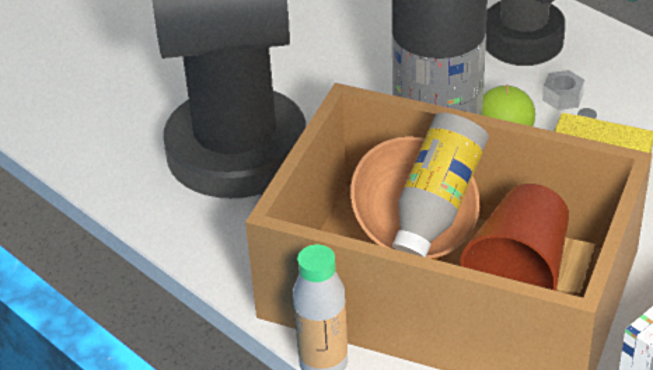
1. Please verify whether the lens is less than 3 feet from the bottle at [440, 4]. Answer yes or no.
no
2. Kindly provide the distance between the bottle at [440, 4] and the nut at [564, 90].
approx. 0.9 feet
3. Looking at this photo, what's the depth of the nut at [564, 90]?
approx. 4.7 feet
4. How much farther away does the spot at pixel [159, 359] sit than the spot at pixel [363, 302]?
approx. 3.9 feet
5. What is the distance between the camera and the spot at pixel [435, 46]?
approx. 4.2 feet
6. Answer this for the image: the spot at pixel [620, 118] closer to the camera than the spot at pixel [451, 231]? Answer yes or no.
no
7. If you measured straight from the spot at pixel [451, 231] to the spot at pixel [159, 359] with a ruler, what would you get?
approx. 4.1 feet
